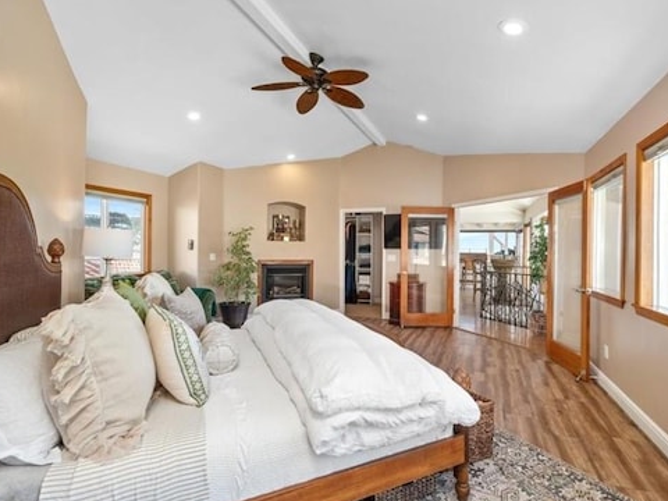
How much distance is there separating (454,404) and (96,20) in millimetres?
3570

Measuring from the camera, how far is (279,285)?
22.5 ft

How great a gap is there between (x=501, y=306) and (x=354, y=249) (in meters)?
3.44

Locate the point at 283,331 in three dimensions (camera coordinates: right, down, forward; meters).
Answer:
(-0.29, 0.48, 2.23)

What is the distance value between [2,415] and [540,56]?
3.46 metres

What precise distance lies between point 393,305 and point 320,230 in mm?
1869

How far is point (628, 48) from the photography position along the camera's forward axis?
2.26 meters

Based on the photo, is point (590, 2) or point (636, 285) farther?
point (636, 285)

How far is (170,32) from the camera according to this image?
125 inches

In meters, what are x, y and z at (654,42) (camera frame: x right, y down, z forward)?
(1.95, -1.26, 2.12)

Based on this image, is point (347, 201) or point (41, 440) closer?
point (41, 440)

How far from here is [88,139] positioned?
4.84 metres

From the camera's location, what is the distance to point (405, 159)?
21.0 ft

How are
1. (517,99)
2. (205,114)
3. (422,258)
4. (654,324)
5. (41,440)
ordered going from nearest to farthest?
(41,440)
(654,324)
(517,99)
(205,114)
(422,258)

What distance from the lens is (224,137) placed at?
5.43m

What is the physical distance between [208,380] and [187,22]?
2.79m

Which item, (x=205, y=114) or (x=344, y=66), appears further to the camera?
(x=205, y=114)

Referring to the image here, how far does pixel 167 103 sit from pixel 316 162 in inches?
115

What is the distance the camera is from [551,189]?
4412 mm

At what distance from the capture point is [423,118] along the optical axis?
4.64 m

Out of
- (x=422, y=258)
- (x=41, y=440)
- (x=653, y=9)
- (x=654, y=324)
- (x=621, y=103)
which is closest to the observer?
(x=41, y=440)

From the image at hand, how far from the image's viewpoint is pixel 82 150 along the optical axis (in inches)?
146

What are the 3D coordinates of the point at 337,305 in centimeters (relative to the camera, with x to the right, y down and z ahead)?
(9, 99, 680)
